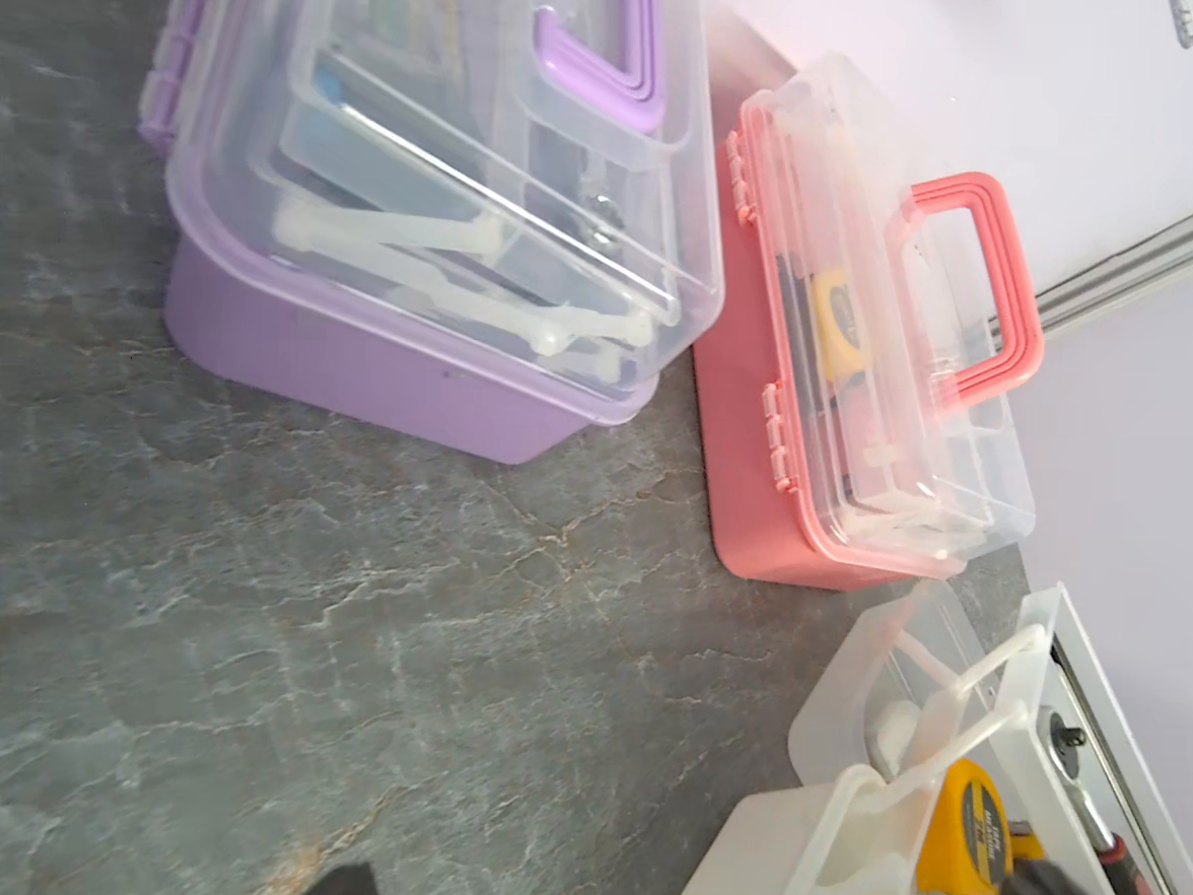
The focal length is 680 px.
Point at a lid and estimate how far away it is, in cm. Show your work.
Position in the image: (902, 291)
Edges: (778, 336), (1030, 290)
Size in pixels = sqrt((1030 - 778)**2 + (336 - 290)**2) = 256 px
True size ~ 13.3 cm
Depth = focal length * true size / size in pixels = 680 * 13.3 / 256 = 35.3 cm
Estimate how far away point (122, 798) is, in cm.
18.6
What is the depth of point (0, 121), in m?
0.209
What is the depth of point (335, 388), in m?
0.236
